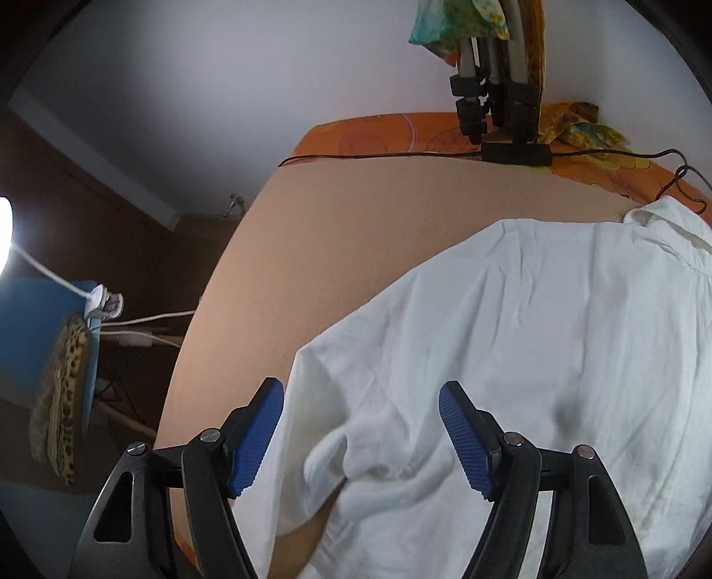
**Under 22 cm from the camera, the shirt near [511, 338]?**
Yes.

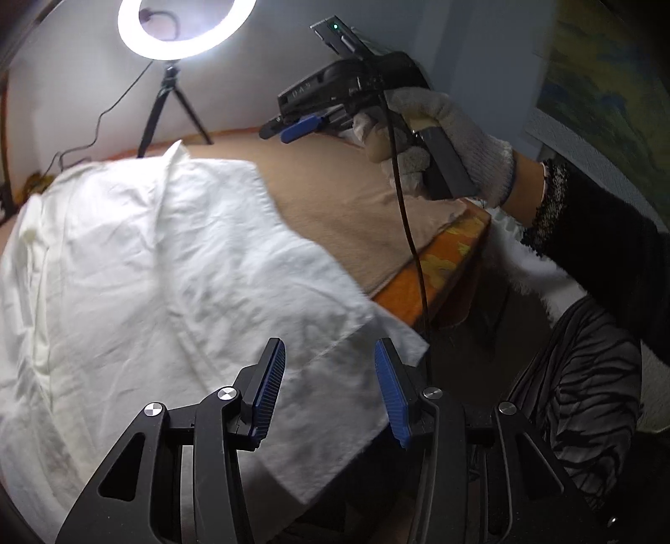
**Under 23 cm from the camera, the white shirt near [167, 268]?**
Yes.

